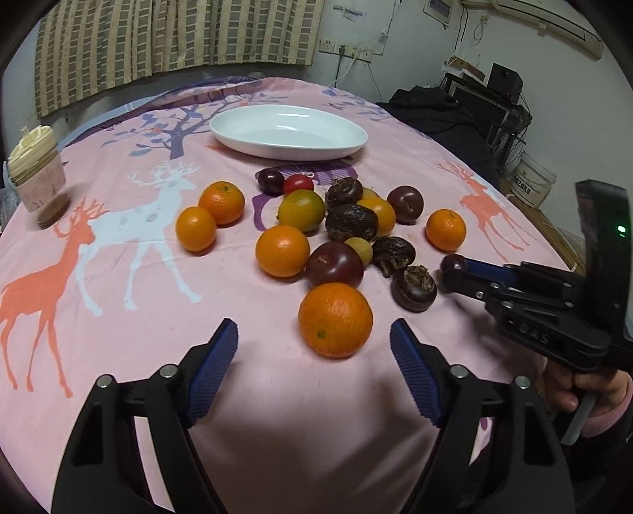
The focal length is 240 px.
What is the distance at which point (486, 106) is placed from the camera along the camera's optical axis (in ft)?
3.107

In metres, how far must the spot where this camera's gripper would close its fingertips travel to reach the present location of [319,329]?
0.009

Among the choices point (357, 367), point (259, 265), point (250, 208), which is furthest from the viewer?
point (250, 208)

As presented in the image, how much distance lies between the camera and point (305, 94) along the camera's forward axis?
0.638 meters

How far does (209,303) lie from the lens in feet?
0.500

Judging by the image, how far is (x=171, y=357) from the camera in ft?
0.395

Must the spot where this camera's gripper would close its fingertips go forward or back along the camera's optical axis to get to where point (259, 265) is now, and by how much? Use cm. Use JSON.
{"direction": "forward", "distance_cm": 5.0}

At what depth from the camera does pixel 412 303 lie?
0.165 meters

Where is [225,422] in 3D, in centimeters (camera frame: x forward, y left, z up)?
(10.0, 4.6, -8.4)

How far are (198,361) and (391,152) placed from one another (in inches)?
16.88

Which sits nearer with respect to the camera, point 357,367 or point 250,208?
point 357,367

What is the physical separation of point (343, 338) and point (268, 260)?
0.072 m

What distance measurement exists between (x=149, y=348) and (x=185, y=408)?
3.61 inches

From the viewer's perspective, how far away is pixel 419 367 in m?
0.075

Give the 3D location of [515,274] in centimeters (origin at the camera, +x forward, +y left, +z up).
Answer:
(15.0, -16.7, -1.2)

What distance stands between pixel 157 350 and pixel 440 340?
187 mm

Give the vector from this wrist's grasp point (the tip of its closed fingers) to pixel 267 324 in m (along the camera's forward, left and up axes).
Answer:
(0.018, 0.029, -0.006)

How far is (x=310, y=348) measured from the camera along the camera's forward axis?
142mm

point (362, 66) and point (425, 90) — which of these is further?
point (362, 66)

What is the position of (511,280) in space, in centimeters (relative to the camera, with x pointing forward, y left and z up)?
(14.8, -16.0, -1.6)

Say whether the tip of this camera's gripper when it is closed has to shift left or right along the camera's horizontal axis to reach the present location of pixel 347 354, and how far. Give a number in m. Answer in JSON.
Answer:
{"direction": "right", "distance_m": 0.020}

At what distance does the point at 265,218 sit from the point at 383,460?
210 mm

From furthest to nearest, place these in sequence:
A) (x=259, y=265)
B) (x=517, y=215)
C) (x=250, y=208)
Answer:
(x=517, y=215), (x=250, y=208), (x=259, y=265)

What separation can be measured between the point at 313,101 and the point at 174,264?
64.3cm

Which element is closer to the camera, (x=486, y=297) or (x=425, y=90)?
(x=486, y=297)

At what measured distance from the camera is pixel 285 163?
29.7 centimetres

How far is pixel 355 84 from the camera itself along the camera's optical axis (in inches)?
44.20
